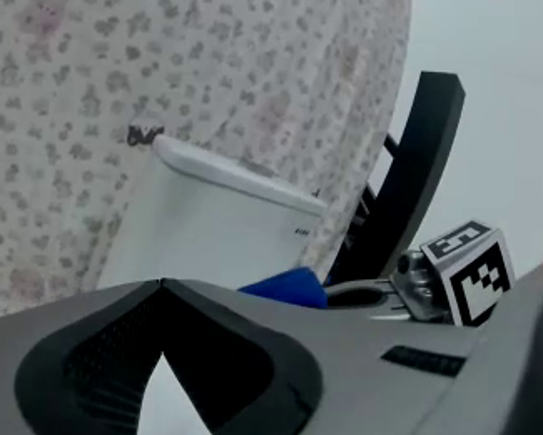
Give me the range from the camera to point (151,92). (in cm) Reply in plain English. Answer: Point (151,92) sits about 43.7 centimetres away.
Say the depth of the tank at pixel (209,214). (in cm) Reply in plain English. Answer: 38.2 centimetres.
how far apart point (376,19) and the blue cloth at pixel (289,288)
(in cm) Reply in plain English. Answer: Around 102.5 centimetres.
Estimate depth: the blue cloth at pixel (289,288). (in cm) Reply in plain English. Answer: The camera is 24.8 centimetres from the blue cloth at pixel (289,288).
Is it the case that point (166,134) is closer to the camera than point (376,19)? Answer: Yep
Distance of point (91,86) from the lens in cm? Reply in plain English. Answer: The camera is 35.7 centimetres from point (91,86).
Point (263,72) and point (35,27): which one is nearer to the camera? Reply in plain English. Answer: Looks like point (35,27).
